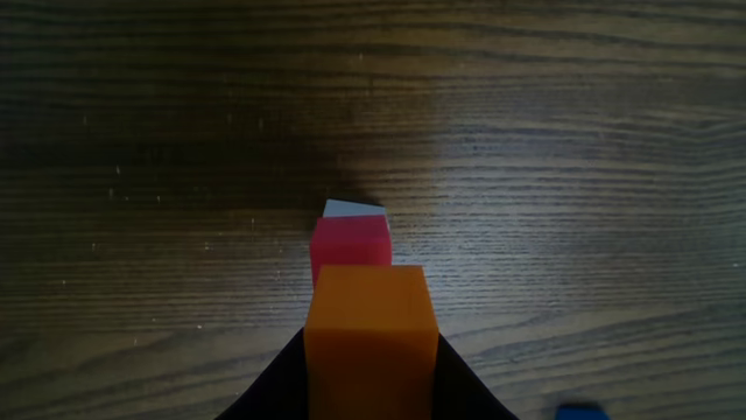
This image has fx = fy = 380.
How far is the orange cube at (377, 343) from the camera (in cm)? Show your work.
Physical size ≈ 2.7 cm
Opposite edges: (304, 343), (437, 343)
Size in pixels = 437 - 304 = 133 px
Distance from the camera = focal length · physical size / size in pixels = 380 · 2.7 / 133 = 7.7 cm
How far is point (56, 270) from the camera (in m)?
0.171
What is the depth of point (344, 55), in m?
0.151
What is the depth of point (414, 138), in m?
0.161
